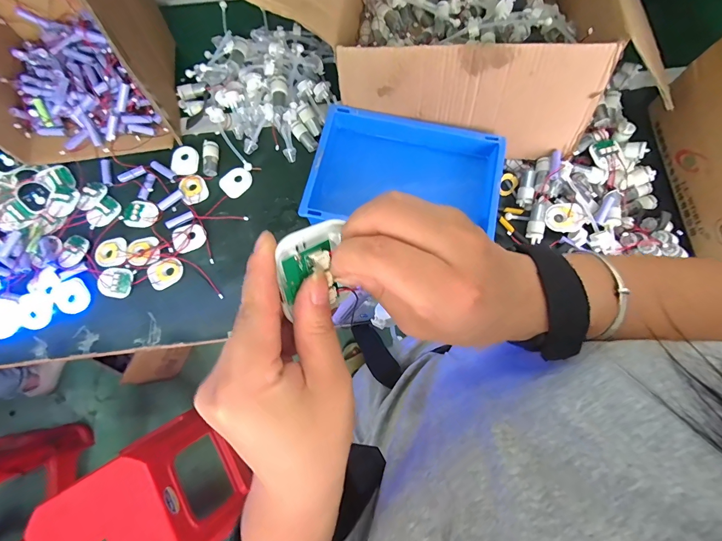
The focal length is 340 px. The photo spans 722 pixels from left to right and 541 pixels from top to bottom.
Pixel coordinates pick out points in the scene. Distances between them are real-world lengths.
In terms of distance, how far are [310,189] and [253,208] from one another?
0.495 feet

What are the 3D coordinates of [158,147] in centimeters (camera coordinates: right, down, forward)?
(-39.3, -24.0, 66.1)

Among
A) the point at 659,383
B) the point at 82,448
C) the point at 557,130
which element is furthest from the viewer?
the point at 82,448

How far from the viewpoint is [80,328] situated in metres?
0.576

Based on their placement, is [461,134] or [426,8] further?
[426,8]

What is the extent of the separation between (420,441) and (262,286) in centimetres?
13.8

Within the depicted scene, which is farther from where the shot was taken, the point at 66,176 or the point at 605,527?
the point at 66,176

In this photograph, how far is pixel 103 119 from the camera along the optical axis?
655 mm

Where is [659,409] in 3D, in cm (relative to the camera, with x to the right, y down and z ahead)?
(13.2, 6.2, 15.1)

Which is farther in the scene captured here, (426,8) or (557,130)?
(426,8)

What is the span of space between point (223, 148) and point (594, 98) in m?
0.652

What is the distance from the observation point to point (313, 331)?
158mm

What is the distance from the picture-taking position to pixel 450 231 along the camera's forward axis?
0.469ft

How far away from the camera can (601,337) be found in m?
0.197

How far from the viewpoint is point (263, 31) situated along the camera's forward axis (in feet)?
2.222

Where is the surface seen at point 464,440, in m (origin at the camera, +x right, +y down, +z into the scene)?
(0.057, 0.093, 0.186)

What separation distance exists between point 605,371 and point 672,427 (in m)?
0.034

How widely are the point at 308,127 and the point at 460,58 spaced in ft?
0.967

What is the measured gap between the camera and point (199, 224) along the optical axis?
0.622m

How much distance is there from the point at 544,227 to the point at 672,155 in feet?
0.980

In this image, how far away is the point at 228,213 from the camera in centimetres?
63.8

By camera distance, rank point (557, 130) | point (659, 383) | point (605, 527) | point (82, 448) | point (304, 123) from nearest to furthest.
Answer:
point (605, 527) → point (659, 383) → point (557, 130) → point (304, 123) → point (82, 448)

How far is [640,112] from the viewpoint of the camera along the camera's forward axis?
2.373ft
